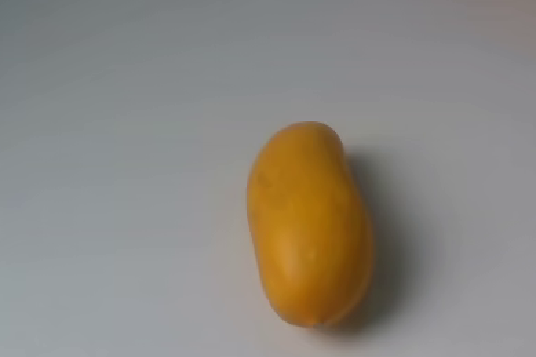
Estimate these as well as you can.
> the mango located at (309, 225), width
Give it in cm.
About 5.9 cm.
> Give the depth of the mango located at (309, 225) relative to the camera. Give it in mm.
About 395 mm.
